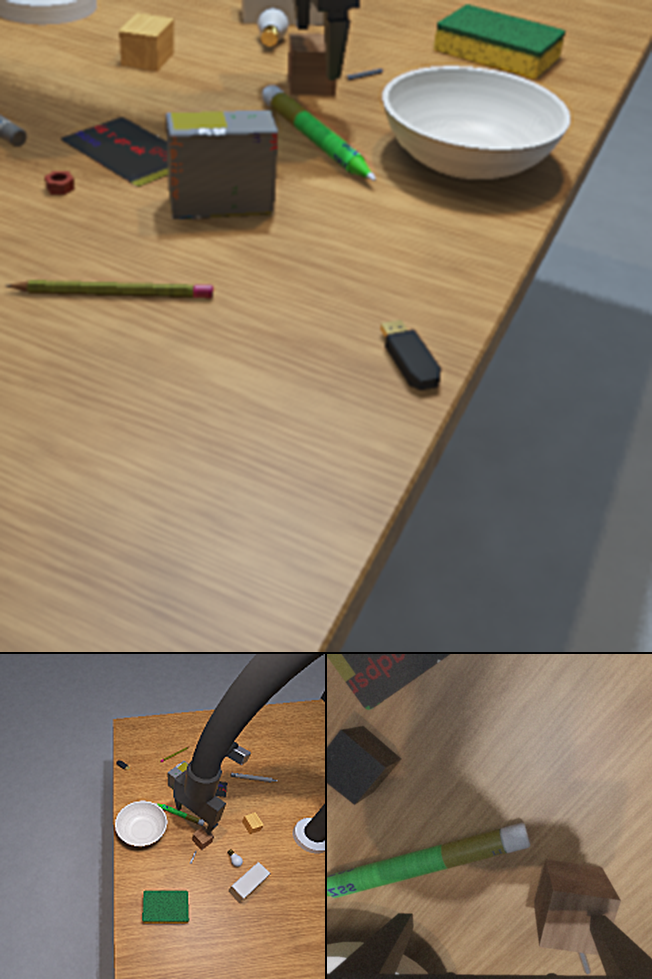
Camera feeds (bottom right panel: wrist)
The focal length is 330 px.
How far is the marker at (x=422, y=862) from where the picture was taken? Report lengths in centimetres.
18.9 cm
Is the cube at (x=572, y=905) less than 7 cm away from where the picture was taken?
No
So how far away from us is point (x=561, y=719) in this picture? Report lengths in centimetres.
17.3 cm
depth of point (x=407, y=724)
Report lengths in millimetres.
178 mm
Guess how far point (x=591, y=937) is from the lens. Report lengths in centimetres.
17.4 cm
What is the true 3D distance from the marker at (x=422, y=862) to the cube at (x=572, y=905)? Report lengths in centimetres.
8.5 cm
